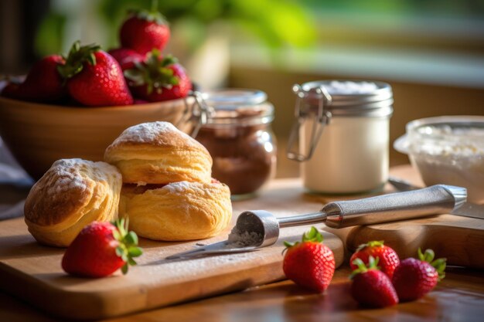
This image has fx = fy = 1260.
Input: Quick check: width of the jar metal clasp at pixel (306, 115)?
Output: 2.9cm
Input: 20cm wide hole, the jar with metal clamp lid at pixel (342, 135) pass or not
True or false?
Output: True
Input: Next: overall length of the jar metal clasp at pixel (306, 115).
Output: Estimated 6.4cm.
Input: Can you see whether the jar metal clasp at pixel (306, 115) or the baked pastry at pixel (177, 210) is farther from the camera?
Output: The jar metal clasp, by depth.
